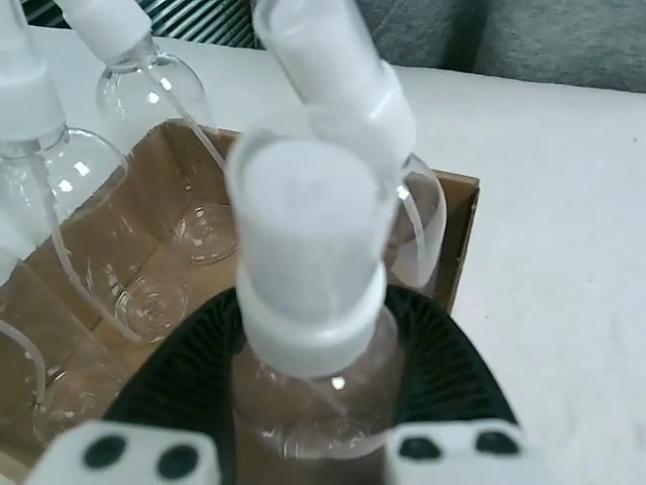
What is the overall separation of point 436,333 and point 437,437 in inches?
1.14

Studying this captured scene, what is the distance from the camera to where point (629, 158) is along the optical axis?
253mm

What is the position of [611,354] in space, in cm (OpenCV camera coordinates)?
(11.1, 4.5, 18.3)

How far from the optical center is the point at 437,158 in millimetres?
265

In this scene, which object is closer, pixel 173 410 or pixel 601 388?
pixel 173 410

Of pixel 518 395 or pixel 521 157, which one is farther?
pixel 521 157

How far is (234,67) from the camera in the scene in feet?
1.168

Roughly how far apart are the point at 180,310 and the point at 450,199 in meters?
0.131

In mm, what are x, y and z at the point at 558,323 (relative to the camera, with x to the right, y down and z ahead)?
(95, 34, 193)

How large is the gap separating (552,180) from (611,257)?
0.176 feet

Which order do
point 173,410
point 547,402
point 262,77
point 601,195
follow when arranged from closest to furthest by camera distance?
point 173,410 → point 547,402 → point 601,195 → point 262,77

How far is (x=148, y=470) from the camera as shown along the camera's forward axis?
65 mm

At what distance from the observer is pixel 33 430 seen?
172 millimetres

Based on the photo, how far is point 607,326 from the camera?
0.626 ft

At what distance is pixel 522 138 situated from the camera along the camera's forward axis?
269mm

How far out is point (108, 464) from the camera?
6.6cm

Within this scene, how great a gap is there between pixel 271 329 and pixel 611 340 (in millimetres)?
159
